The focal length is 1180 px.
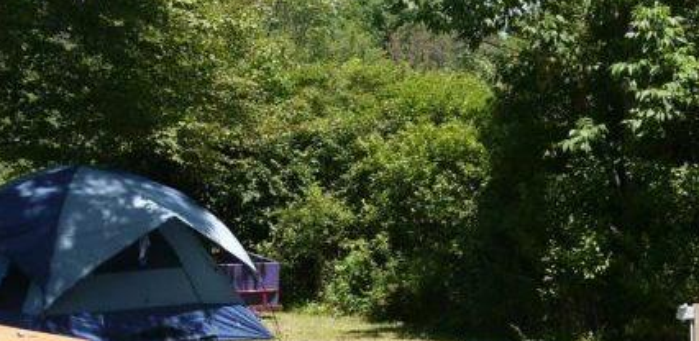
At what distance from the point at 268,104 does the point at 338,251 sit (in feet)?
9.82

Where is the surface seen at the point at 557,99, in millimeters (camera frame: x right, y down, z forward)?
(2415, -827, 13614)

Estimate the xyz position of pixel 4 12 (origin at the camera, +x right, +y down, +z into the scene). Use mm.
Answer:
(-3957, -1850, 14342)

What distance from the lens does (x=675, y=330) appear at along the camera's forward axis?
41.1 feet

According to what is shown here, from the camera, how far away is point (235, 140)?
1792cm

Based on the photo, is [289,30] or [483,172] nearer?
[483,172]

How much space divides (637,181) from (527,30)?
2035 millimetres

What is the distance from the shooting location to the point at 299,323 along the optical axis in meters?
16.2

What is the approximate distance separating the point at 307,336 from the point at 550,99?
413 cm

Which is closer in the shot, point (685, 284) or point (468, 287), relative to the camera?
point (685, 284)

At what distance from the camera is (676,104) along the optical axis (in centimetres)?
1191

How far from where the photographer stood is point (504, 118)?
14.3 meters

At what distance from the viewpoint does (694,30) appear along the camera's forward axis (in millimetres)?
12191

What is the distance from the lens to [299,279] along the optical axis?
1837 cm

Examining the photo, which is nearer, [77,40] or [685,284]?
[685,284]

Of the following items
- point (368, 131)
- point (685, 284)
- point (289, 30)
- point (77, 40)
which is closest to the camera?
point (685, 284)

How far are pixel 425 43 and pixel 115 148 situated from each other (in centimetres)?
6104

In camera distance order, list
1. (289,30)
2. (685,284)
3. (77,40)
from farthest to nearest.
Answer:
(289,30)
(77,40)
(685,284)

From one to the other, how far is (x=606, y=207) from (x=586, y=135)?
1.09 metres

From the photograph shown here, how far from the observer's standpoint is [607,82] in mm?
13047

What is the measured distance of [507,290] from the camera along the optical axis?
14344 millimetres

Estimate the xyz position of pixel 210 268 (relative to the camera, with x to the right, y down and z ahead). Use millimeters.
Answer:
(-1628, 1161, 14649)

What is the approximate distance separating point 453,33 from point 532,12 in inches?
46.5
